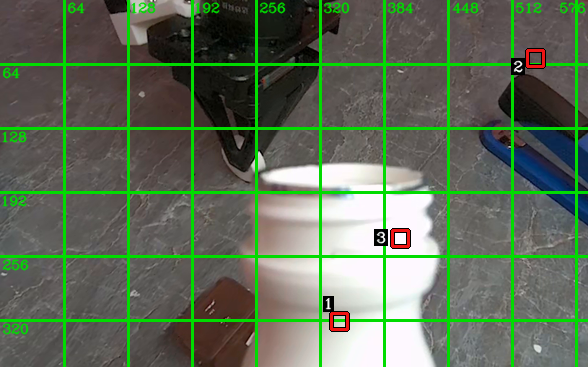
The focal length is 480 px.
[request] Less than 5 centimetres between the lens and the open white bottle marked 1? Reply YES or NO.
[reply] NO.
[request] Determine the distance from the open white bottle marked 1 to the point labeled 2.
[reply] Just about 49.4 centimetres.
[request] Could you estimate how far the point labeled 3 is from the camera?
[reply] It's about 6.5 centimetres away.
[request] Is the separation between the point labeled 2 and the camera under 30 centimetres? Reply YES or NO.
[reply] NO.
